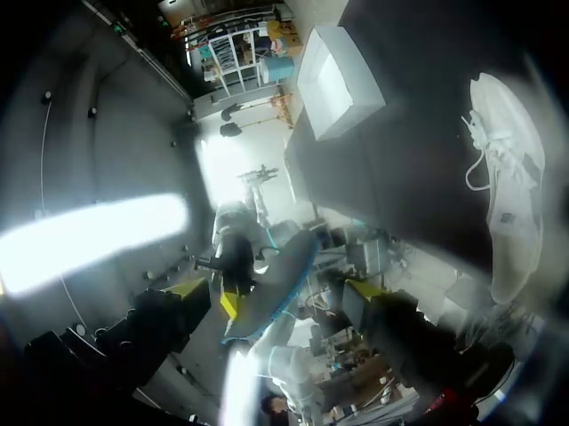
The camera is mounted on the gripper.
Q: Compute the norm of the vector from the spot at <260, 68> to the spot at <148, 138>. In meters, please.
A: 2.73 metres
Q: Compute the norm of the vector from the spot at <186, 198> to the spot at <221, 66>. In meters, please.
A: 3.20 metres
Q: Compute the norm of the vector from the spot at <179, 160> to the spot at <366, 162>. In meters, please.
A: 4.46 metres
Q: depth of the spot at <186, 198>
In meters, please.
A: 4.26 metres
Q: Which is further off, the spot at <260, 68> or the spot at <366, 162>?
A: the spot at <260, 68>
Q: Estimate the distance from the camera to the spot at <179, 160>. In meters, please.
A: 3.93 metres
Q: Which one is closer to the lens, the spot at <148, 138> or the spot at <188, 303>, in this image?
A: the spot at <188, 303>
Q: Need depth of the spot at <221, 66> from the camera. In meters, please.
A: 2.76 metres
